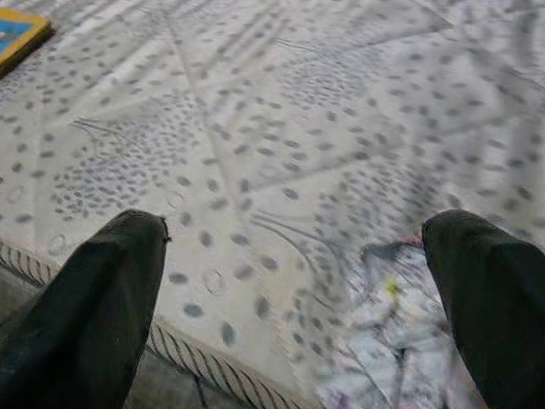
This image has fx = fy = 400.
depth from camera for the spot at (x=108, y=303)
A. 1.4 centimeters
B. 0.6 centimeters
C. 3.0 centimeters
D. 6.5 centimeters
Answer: D
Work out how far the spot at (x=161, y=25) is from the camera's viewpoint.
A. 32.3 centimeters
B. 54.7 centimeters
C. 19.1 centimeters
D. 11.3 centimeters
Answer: A
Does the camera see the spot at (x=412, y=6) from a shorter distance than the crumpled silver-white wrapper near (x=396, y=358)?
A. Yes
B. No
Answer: B
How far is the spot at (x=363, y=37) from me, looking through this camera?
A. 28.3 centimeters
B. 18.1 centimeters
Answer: A
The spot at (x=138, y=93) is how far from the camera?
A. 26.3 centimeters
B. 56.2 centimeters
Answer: A
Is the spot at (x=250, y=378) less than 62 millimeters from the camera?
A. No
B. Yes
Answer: A
